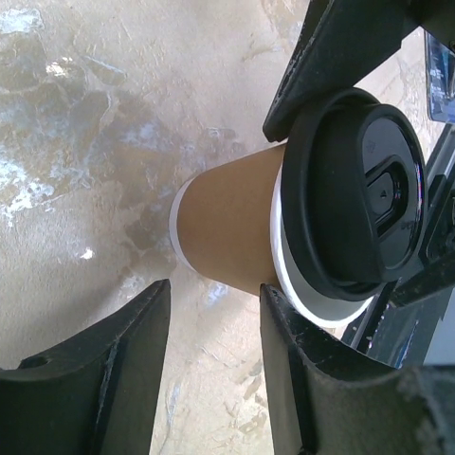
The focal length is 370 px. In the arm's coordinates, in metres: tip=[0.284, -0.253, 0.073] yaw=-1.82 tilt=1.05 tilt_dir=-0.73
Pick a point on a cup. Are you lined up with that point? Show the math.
Cup: pixel (228, 228)
Spot straight below the gripper: (142, 279)
Error right in the picture ≈ 0.010 m
Error up in the picture ≈ 0.025 m
Picture right, in the arm's axes = (cos(yaw), sin(yaw)) = (cos(-1.82), sin(-1.82)) = (-0.247, -0.969)
Picture up, in the arm's axes = (-sin(yaw), cos(yaw)) = (0.969, -0.247)
Move = error right × picture right + error up × picture up = 0.010 × (-0.247, -0.969) + 0.025 × (0.969, -0.247) = (0.022, -0.016) m
Goal = tip + move = (0.284, -0.253) + (0.022, -0.016) = (0.306, -0.269) m
Length of the move = √(0.022² + (-0.016)²) = 0.027 m
Lined up (within 0.02 m)? 0.027 ≥ 0.02, so no
